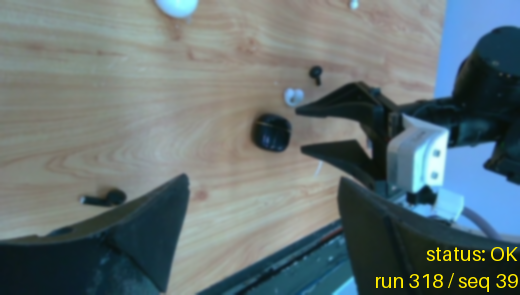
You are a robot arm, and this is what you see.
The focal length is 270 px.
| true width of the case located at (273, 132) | 4.9 cm. |
